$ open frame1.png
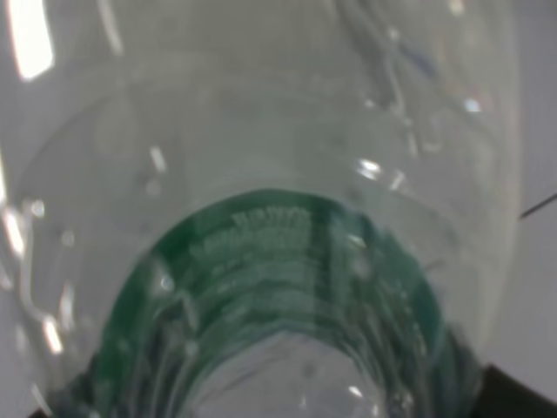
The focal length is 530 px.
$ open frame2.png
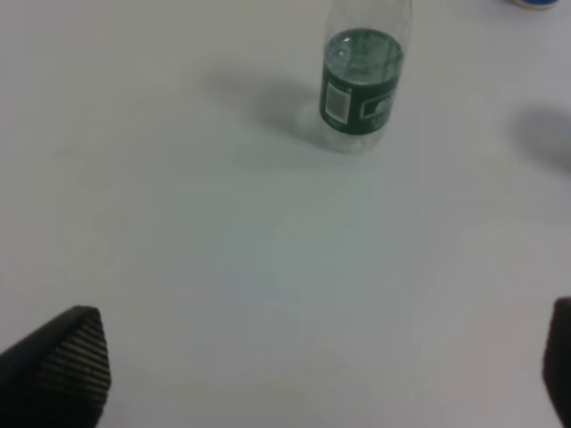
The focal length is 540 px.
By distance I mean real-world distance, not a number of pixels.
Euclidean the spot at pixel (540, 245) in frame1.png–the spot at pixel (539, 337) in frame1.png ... 6.7 centimetres
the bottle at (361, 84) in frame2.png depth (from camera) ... 34.0 centimetres
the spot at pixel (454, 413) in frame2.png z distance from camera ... 29.6 centimetres
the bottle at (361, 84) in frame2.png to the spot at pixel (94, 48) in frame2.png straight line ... 25.2 centimetres
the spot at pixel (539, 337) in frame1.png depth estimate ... 38.5 centimetres
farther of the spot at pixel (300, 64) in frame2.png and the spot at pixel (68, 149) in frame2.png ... the spot at pixel (300, 64) in frame2.png
